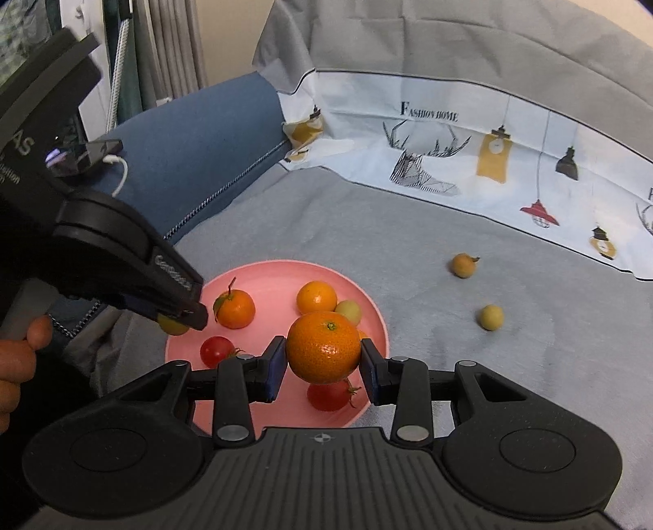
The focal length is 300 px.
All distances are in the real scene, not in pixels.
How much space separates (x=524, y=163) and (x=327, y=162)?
38.8 centimetres

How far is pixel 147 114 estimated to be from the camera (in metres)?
0.368

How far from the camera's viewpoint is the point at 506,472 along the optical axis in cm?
4.0

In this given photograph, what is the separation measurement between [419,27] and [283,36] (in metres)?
0.279

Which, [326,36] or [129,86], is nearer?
[326,36]

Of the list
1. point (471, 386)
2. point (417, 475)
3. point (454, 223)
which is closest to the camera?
point (417, 475)

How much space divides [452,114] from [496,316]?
38.5 centimetres

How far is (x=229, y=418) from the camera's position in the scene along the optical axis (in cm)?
6.3

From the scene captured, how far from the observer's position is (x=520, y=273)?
0.339 metres

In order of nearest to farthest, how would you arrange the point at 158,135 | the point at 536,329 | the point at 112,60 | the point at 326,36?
the point at 536,329 < the point at 158,135 < the point at 326,36 < the point at 112,60

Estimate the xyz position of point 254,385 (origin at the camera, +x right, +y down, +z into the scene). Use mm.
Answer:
(-22, 36, 92)

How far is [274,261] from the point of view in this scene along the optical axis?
324 mm

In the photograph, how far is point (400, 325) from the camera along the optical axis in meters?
0.296

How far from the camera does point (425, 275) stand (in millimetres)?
346

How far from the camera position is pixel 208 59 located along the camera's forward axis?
31.79 inches

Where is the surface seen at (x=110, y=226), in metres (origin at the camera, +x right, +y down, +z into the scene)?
(-0.075, -0.017, 0.087)

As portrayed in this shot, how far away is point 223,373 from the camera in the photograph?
0.084 metres

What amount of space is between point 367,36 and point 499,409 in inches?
25.15

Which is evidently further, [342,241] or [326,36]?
[326,36]

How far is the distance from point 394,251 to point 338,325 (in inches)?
10.32

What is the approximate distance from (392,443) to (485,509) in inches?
0.99

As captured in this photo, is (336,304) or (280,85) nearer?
(336,304)

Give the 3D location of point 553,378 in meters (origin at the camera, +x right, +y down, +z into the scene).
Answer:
(0.233, 0.107, 0.233)
